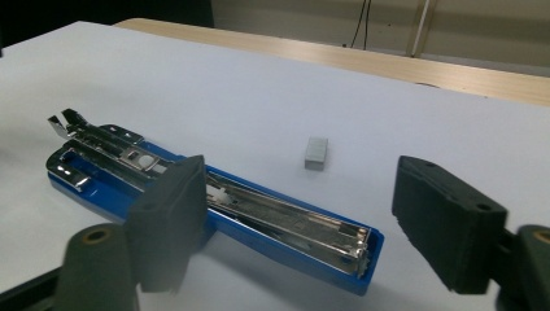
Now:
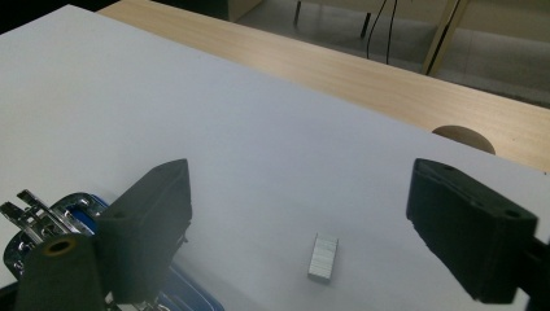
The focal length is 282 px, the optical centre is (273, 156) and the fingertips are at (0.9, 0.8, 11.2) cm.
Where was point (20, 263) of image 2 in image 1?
[61, 169]
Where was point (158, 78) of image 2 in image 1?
[166, 61]
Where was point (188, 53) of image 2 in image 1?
[190, 45]
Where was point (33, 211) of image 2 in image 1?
[74, 127]
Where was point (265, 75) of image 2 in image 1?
[259, 54]
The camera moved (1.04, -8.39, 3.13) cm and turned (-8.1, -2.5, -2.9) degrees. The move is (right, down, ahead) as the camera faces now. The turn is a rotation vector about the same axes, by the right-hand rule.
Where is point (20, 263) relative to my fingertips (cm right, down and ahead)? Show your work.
In image 1: (61, 169)
Lens distortion: small
With the camera's turn undone = (61, 169) rotated by (8.1, 2.5, 2.9) degrees = (79, 119)
Disparity in y = 119 - 263 = -144 px
Pixels from centre = 119 - 156 = -37 px
Depth = (focal length * move down - pixels from centre * move ahead) / disparity = (282 * (-8.39) - (-37) * 3.13) / (-144) = (-2365.98 - (-115.81)) / (-144) = -2250.17 / (-144) = 15.6 cm
Right of the camera = (x - centre x) * depth / focal length = (20 - 273) * 15.6 / 282 = -14.0 cm
Down from the camera = (y - centre y) * depth / focal length = (263 - 156) * 15.6 / 282 = 5.9 cm
Offset = (right, down, depth) - fingertips = (-14.0, 5.9, 15.6) - (0.9, 0.8, 11.2) = (-14.9, 5.1, 4.4) cm
Between the fingers? no
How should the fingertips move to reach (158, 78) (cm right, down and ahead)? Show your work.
In image 1: (166, 61)
Lens distortion: small
With the camera's turn undone = (166, 61) rotated by (8.1, 2.5, 2.9) degrees = (180, 11)
Disparity in y = 11 - 78 = -67 px
Pixels from centre = 11 - 156 = -145 px
Depth = (focal length * move down - pixels from centre * move ahead) / disparity = (282 * (-8.39) - (-145) * 3.13) / (-67) = (-2365.98 - (-453.85)) / (-67) = -1912.13 / (-67) = 28.5 cm
Right of the camera = (x - centre x) * depth / focal length = (158 - 273) * 28.5 / 282 = -11.6 cm
Down from the camera = (y - centre y) * depth / focal length = (78 - 156) * 28.5 / 282 = -7.9 cm
Offset = (right, down, depth) - fingertips = (-11.6, -7.9, 28.5) - (0.9, 0.8, 11.2) = (-12.5, -8.7, 17.3) cm
Between the fingers? no
